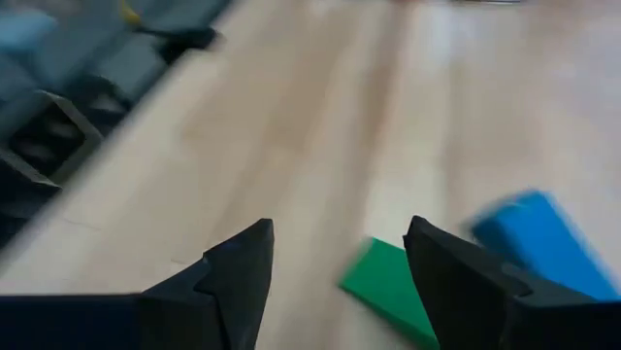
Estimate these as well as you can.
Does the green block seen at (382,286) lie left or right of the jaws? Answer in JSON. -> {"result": "right"}
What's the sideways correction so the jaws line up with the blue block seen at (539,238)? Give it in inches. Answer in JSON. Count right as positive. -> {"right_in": 3.4}
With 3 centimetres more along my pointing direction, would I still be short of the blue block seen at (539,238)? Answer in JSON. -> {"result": false}
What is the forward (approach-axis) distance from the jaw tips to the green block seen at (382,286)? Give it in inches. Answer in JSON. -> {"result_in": 0.7}
